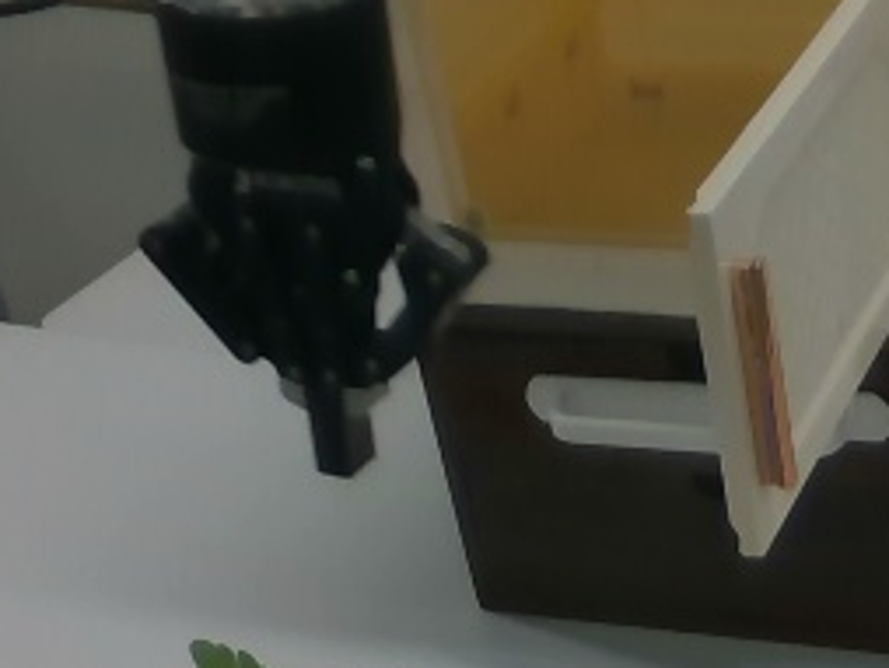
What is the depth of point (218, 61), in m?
0.679
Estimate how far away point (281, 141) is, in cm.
69.1
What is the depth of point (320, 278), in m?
0.732
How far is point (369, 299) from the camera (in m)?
0.760
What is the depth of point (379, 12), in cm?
70.2
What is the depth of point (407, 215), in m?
0.726
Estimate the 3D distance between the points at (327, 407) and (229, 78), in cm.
13.3
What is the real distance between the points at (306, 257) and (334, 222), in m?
0.015
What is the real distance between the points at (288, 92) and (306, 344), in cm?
10.7
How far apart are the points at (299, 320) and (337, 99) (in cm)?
9.5
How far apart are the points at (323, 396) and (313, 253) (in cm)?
6.2
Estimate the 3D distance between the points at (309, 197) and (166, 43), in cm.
6.9
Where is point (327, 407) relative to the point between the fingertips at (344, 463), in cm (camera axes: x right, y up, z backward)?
-0.2, 2.0, 2.5
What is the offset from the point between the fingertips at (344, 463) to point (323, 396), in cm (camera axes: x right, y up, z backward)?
-0.3, 2.3, 2.6
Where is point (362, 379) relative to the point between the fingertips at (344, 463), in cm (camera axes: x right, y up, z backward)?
1.2, 2.9, 3.2
